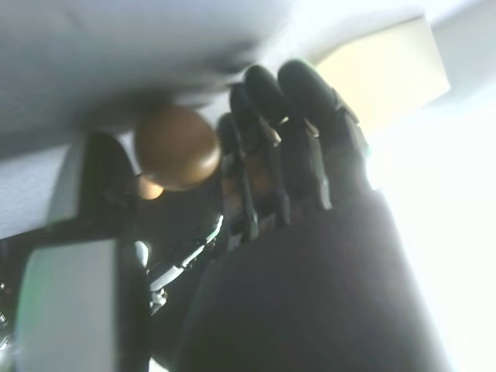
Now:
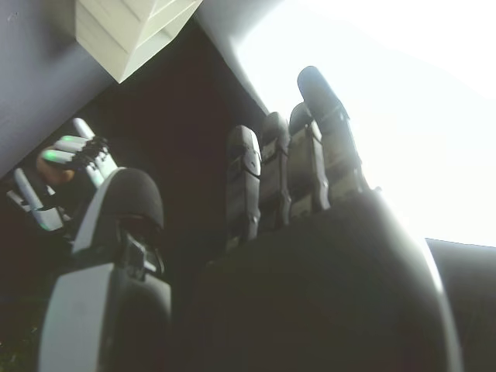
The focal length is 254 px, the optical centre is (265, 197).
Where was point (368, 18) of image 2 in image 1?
[466, 158]
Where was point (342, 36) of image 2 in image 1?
[438, 166]
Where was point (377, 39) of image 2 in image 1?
[472, 177]
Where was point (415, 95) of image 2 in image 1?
out of view
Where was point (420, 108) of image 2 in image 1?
out of view
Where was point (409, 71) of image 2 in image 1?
out of view
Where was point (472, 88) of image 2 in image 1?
out of view
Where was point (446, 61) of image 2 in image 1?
out of view
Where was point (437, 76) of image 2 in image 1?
out of view
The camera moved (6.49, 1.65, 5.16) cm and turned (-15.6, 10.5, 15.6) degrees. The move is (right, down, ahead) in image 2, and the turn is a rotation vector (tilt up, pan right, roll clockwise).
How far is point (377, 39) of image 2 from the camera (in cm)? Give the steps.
Match in image 1: (472, 177)
Lens distortion: small
Corrected for the turn = (472, 177) rotated by (15.6, -10.5, -15.6) degrees = (397, 63)
Disparity in y = 63 - 39 = 24 px
Pixels from centre = 63 - 197 = -134 px
Depth = (focal length * move down - pixels from centre * move ahead) / disparity = (254 * 1.65 - (-134) * 5.16) / 24 = (419.1 - (-691.44)) / 24 = 1110.54 / 24 = 46.3 cm
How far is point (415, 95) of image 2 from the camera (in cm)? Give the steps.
Match in image 1: out of view, so can't triangulate
Depth: about 47.7 cm
